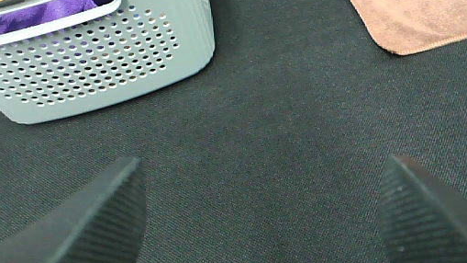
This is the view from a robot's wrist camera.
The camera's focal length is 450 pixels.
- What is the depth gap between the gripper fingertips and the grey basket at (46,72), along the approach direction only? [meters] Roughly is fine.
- Approximately 0.28 meters.
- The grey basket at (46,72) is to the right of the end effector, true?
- No.
